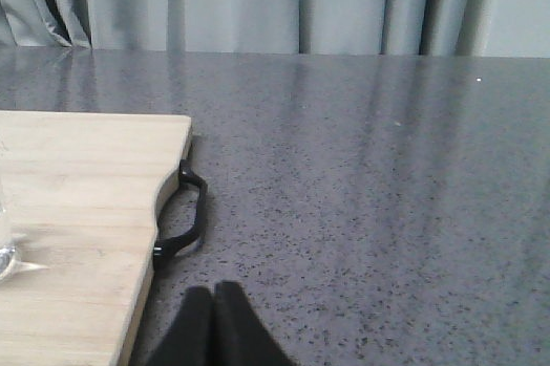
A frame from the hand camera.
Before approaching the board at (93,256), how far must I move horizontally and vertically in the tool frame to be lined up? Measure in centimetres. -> left 5.7 centimetres; down 4.7 centimetres
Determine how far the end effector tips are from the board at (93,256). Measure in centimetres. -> approx 13.8 centimetres
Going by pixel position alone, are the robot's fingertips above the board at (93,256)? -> no
